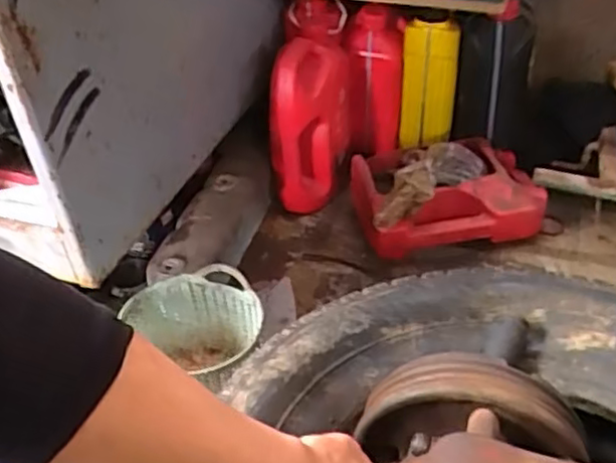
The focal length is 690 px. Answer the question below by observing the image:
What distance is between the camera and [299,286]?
42.88 inches

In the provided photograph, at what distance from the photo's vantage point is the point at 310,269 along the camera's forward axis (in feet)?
3.612

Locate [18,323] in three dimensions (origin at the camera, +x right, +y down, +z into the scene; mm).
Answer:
(-130, 41, 311)

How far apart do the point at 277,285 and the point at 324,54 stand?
35.8cm

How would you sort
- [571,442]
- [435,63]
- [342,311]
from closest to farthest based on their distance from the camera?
[571,442] < [342,311] < [435,63]

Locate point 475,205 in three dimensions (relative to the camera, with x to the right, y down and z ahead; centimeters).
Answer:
(24.9, -3.8, 103.2)

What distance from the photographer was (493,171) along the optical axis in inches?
41.31

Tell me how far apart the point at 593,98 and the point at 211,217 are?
0.650 meters

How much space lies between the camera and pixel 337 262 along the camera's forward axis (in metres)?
1.089

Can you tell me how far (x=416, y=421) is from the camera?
64.1 centimetres

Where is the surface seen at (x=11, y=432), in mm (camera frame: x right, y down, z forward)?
(-132, 89, 306)

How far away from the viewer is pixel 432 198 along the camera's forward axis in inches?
39.59

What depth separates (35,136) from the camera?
70.3 cm

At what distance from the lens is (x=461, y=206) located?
1.034 m

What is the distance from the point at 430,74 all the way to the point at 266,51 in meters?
0.254

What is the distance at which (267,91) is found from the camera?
1.063m

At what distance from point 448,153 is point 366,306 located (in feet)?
1.195

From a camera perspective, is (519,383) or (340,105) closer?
(519,383)

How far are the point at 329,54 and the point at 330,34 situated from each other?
3.16 inches

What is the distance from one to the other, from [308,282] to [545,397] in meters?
0.533

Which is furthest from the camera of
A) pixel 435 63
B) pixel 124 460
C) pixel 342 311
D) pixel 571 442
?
pixel 435 63

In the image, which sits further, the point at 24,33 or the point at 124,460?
the point at 24,33
